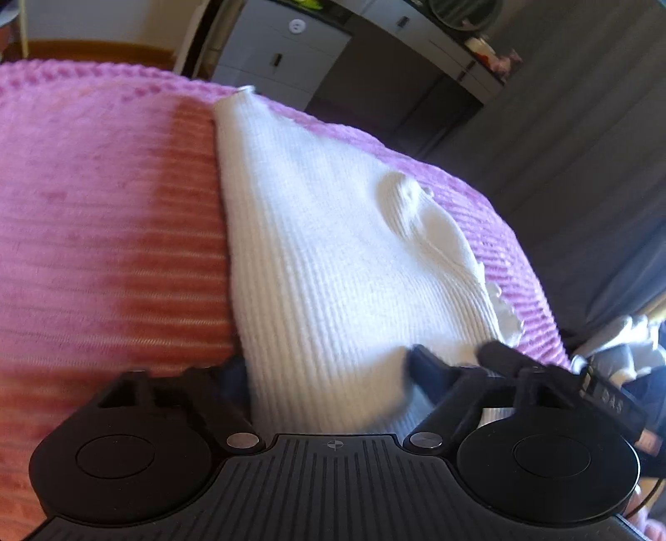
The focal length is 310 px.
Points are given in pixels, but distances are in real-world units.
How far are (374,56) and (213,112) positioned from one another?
1387 mm

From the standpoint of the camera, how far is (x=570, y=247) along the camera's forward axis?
853 mm

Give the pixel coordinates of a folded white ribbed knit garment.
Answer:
[333, 258]

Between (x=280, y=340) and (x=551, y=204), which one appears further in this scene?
(x=551, y=204)

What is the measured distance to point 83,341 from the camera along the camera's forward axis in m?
0.102

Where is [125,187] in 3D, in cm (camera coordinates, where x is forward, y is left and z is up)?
(15.1, 12.1, 5.0)

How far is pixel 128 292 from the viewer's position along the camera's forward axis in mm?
126

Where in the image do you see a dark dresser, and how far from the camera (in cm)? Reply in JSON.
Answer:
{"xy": [437, 96], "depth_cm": 144.9}

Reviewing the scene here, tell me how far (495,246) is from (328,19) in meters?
0.952

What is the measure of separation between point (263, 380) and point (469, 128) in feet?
5.010

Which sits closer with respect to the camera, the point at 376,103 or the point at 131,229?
the point at 131,229

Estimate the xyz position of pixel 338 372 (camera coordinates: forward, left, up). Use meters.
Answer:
(0.130, -0.003, -0.043)

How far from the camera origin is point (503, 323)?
0.249 m

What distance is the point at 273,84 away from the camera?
0.983 meters

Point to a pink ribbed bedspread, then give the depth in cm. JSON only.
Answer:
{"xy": [104, 208], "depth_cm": 13.7}

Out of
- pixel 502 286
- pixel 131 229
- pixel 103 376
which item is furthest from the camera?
pixel 502 286

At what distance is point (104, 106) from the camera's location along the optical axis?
6.42 inches

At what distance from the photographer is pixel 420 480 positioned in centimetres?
4.9

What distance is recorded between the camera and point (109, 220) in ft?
0.446

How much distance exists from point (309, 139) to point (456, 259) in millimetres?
151

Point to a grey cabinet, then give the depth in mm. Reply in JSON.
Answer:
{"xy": [283, 54], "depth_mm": 887}
